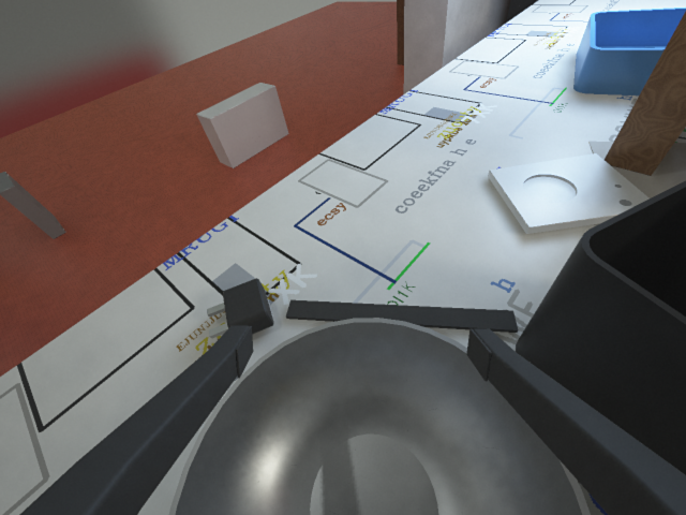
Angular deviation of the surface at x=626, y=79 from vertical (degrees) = 0
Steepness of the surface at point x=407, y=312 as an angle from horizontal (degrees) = 0
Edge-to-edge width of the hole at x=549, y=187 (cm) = 4.8
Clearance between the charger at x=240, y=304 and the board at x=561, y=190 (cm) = 24.3
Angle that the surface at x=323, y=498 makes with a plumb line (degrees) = 90
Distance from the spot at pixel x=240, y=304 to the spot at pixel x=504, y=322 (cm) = 20.6
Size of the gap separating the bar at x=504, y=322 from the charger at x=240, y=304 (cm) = 1.1
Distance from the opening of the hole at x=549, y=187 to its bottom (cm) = 0.3
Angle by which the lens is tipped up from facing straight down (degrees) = 42
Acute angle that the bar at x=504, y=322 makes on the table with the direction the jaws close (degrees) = 8
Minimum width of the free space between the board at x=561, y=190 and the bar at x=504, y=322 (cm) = 9.0
